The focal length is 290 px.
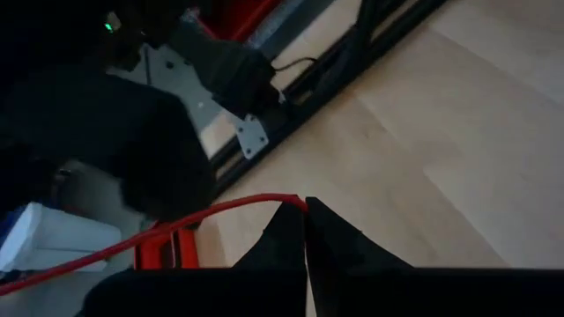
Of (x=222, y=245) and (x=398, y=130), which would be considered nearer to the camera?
(x=398, y=130)

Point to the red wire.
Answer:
[271, 197]

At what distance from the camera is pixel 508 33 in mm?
313

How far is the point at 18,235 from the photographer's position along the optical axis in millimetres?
1888

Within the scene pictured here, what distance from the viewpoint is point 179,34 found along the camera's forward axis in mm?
353

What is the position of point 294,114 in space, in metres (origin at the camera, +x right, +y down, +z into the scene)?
(0.017, -0.072, 0.440)

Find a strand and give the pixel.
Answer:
(132, 242)

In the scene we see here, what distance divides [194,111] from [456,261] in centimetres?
233.8

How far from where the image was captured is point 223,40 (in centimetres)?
35.6

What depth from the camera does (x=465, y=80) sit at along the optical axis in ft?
1.056

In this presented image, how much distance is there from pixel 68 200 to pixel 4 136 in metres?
4.120

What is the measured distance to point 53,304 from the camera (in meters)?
2.581

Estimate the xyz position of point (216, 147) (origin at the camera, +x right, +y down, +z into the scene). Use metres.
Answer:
(-0.132, -0.026, 0.559)

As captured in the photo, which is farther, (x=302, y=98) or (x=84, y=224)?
(x=84, y=224)

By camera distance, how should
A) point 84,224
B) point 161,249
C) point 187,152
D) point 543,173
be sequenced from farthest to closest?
point 84,224 → point 161,249 → point 543,173 → point 187,152

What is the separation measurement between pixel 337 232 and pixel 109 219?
2948 mm

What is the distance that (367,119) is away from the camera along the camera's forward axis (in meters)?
0.381

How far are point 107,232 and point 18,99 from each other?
2.626 m

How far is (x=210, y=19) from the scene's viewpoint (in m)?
1.763
